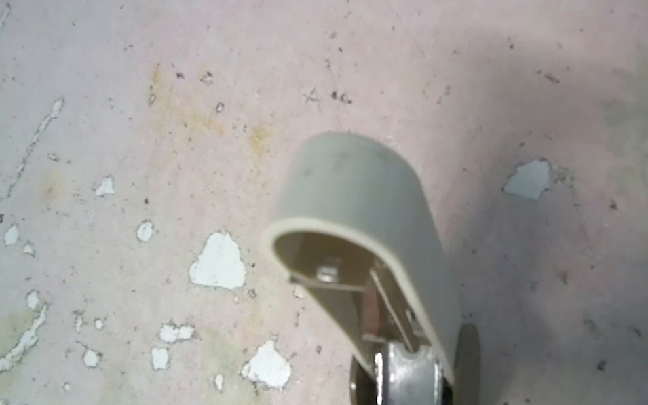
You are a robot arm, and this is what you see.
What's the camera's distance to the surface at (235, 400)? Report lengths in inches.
5.9 inches
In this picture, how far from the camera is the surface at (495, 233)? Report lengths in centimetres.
11.8 centimetres
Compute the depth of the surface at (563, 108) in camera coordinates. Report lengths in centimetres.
11.3 centimetres
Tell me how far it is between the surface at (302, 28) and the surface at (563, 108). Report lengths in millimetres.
83 millimetres
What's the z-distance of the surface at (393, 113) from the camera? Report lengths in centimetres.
13.6 centimetres
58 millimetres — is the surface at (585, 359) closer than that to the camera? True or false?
false
